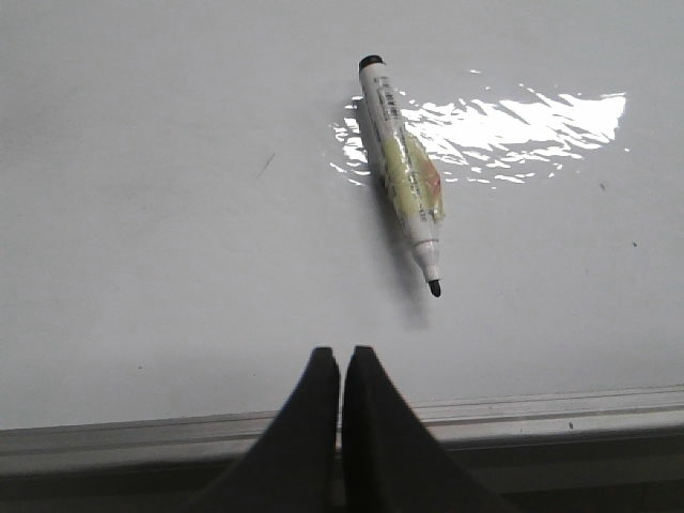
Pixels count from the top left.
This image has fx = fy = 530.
- Tell me how far it is between the whiteboard at pixel (161, 235) and the uncapped marker at pixel (404, 176).
- 4.9 in
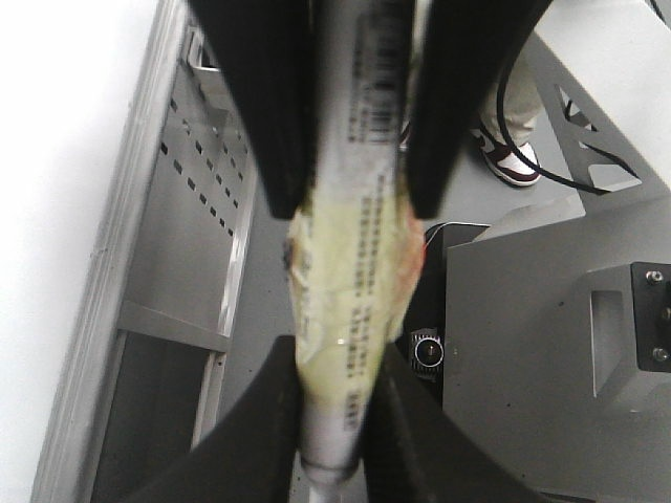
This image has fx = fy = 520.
- Tell me how far it is between the marker at pixel (351, 263) and the board at pixel (52, 157).
- 8.5 in
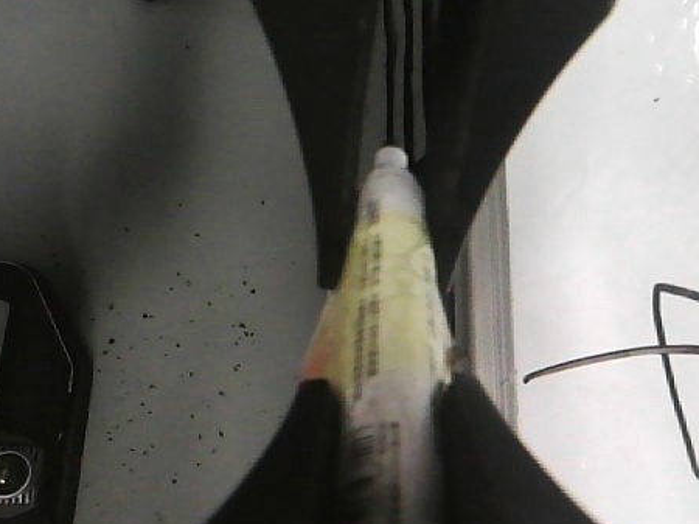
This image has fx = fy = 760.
- Tell me how far it is between the spot at pixel (128, 176) and the yellowed label at pixel (384, 327).
- 44.3 in
